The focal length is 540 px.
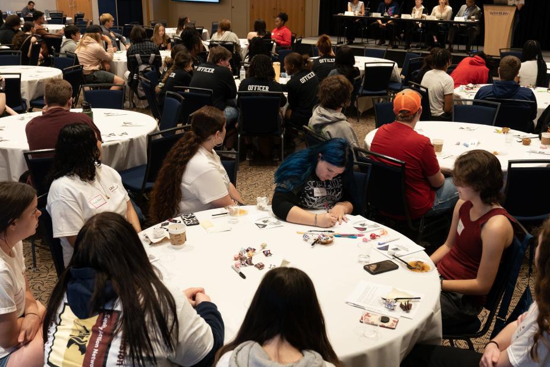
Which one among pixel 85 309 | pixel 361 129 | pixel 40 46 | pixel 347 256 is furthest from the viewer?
pixel 40 46

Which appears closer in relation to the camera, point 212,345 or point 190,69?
point 212,345

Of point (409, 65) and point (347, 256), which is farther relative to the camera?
point (409, 65)

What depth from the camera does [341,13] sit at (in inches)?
612

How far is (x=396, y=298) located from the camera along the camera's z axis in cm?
239

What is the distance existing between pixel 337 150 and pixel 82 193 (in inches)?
59.2

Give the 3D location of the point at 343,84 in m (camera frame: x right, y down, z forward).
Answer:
(0.60, -0.86, 4.67)

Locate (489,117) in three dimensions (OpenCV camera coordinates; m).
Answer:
(2.28, -0.70, 5.66)

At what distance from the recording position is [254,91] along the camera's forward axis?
20.1 feet

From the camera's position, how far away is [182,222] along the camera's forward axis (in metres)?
3.16

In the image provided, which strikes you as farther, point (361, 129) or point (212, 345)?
point (361, 129)

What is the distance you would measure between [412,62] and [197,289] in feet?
24.9

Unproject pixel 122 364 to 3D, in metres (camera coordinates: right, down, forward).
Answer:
(-0.48, 0.57, 1.74)

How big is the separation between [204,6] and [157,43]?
9510 millimetres

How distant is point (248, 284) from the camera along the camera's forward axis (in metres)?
2.51

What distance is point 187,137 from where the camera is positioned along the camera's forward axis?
11.5ft

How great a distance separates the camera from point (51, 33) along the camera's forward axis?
13.3 meters

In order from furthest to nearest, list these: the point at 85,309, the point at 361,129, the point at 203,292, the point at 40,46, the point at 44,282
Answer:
1. the point at 40,46
2. the point at 361,129
3. the point at 44,282
4. the point at 203,292
5. the point at 85,309

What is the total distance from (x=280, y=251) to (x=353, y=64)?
16.4 ft

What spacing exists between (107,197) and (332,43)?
13920mm

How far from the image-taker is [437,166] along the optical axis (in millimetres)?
3863

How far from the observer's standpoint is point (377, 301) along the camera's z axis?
237cm

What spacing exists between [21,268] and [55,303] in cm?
72
